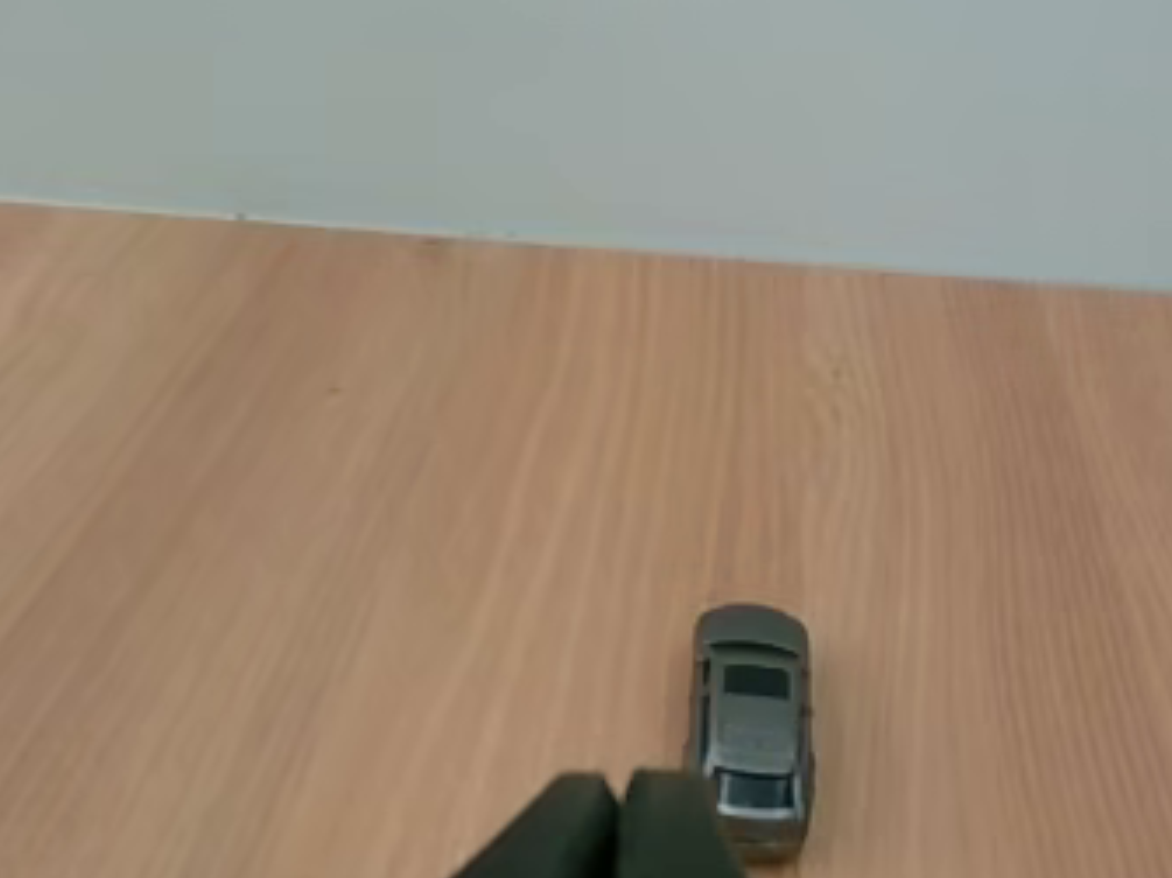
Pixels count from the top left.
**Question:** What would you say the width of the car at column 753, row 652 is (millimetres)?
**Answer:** 24 millimetres

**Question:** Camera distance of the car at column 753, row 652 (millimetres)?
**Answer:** 296 millimetres

